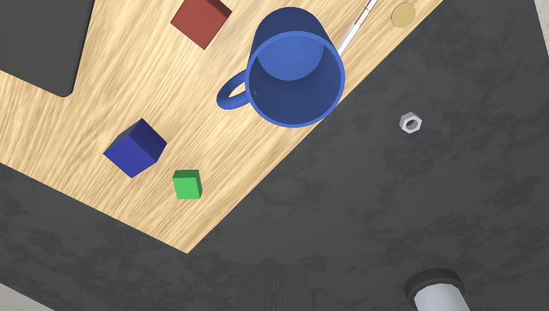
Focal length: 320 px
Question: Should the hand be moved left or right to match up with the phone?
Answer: left

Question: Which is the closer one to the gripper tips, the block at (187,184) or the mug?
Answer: mug

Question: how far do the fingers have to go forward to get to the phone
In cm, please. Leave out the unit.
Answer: 25

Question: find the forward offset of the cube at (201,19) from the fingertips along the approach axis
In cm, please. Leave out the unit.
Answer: 22

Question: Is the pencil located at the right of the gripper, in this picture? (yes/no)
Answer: Yes.

